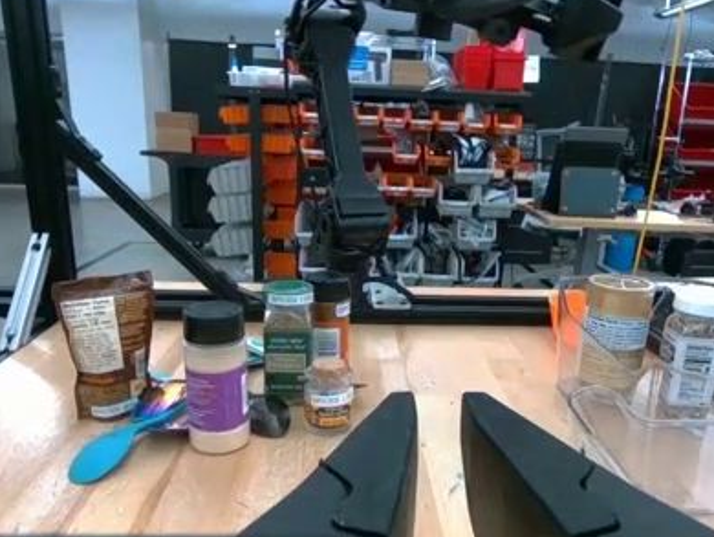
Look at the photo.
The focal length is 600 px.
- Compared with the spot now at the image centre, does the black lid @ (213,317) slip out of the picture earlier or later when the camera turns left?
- Later.
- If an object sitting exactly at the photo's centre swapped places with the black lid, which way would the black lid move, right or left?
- Right.
